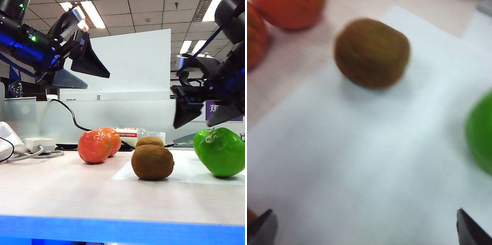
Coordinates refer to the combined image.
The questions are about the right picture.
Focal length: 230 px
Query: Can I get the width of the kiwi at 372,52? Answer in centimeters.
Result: 6.6 centimeters
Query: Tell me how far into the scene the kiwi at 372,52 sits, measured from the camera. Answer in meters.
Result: 0.191 meters
